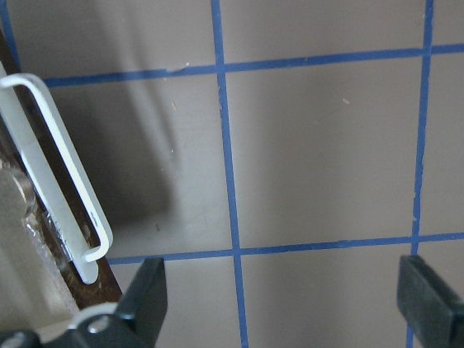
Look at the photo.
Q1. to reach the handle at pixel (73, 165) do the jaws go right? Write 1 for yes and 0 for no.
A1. 0

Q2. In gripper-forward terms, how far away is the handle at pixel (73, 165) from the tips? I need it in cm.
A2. 16.1 centimetres

